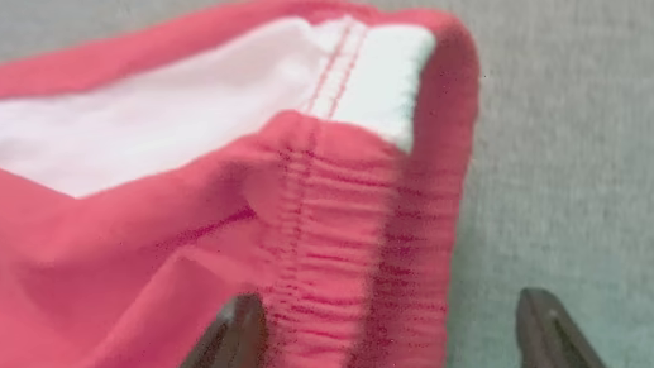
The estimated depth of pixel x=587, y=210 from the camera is 14.1 centimetres.
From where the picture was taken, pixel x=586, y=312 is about 13.0 centimetres away.
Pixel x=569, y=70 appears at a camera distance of 16.2 centimetres.
